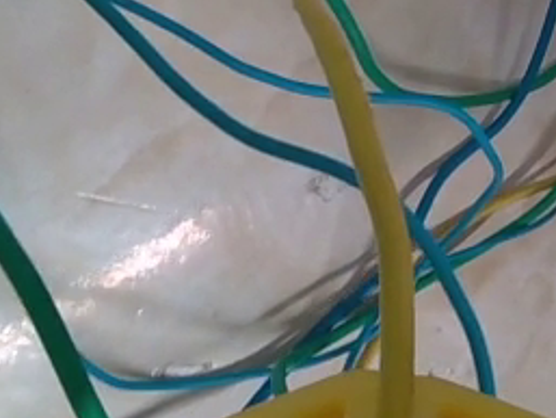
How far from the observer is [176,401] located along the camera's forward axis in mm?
188

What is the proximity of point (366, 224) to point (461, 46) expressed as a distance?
0.166 feet

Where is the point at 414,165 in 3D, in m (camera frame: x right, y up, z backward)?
(0.034, 0.011, -0.210)

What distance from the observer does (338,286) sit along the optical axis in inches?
8.11

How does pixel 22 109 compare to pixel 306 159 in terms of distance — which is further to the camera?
pixel 306 159

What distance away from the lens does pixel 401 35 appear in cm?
19.6

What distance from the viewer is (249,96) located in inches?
6.98

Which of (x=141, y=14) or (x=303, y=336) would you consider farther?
(x=303, y=336)

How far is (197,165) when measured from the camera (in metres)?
0.17

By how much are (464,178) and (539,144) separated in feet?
0.10

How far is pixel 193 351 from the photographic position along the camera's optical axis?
187 mm

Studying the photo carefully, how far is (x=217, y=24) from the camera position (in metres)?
0.17

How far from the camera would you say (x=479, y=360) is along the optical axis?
0.780 ft

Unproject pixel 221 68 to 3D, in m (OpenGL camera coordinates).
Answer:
(-0.011, 0.028, -0.172)

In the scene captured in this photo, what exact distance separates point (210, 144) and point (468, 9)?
7.8cm

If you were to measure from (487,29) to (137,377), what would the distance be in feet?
0.39

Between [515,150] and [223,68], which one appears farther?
[515,150]

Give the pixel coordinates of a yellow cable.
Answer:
(360, 148)
